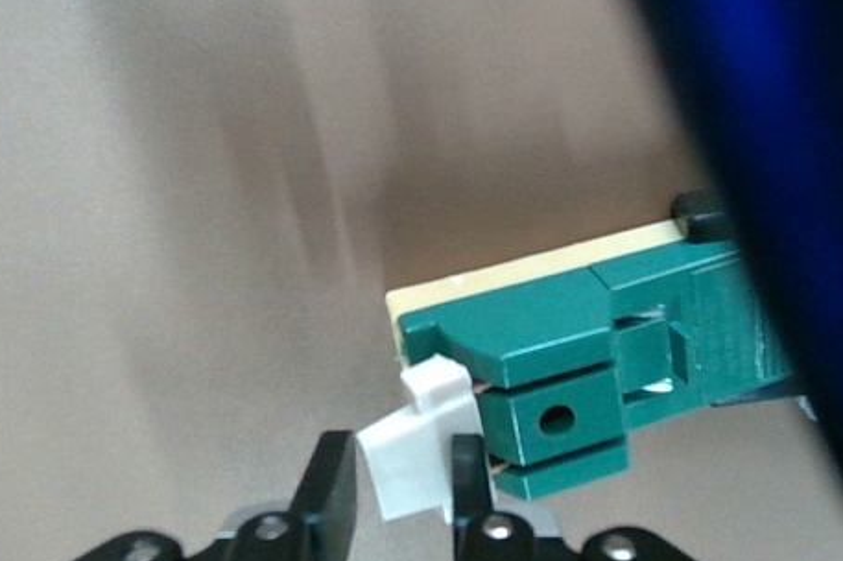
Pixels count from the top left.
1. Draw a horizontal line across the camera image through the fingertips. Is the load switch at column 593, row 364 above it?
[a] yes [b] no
a
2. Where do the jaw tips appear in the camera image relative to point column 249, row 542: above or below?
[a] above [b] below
a
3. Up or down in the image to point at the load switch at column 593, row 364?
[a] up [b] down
a
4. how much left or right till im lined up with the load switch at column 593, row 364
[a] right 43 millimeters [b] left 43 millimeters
a
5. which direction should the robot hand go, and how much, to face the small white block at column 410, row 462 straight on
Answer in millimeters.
Right 2 millimeters; up 7 millimeters.
